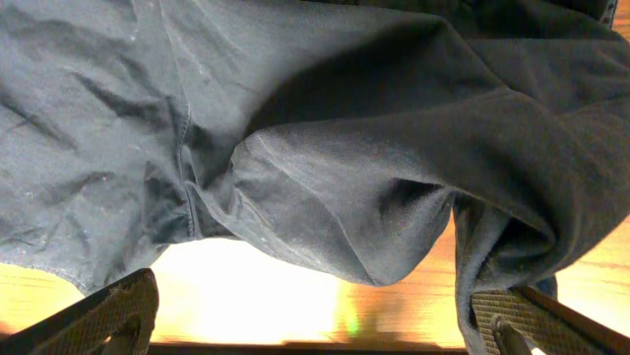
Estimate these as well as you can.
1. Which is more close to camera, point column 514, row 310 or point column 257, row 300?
point column 514, row 310
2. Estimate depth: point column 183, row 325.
15.4 in
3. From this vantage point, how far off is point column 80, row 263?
12.4 in
